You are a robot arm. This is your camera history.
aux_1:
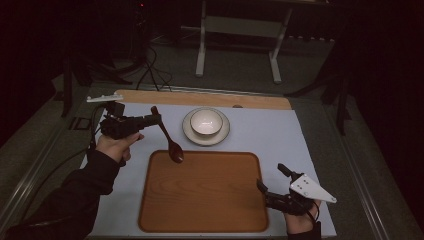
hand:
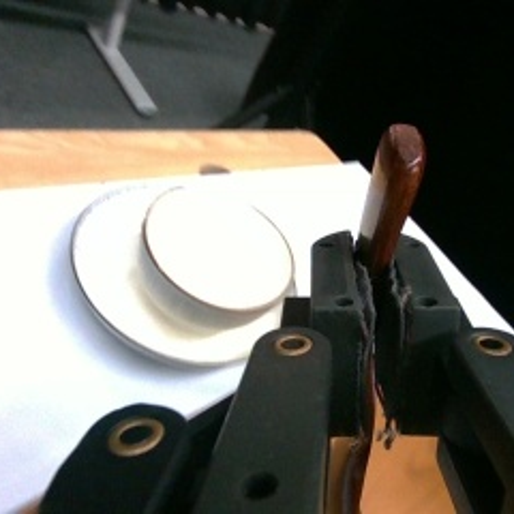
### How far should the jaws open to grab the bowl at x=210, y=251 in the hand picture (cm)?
10.9cm.

